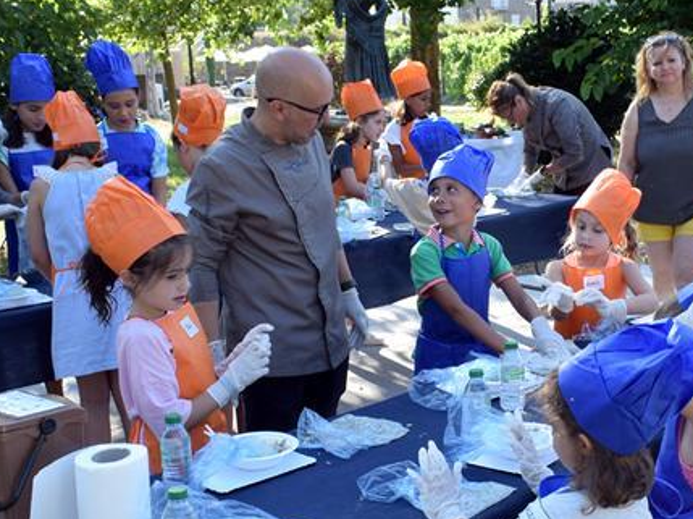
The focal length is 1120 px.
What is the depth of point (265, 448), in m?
2.91
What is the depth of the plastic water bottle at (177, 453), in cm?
263.7
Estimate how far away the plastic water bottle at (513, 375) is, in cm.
338.3
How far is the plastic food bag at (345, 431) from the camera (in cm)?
306.9
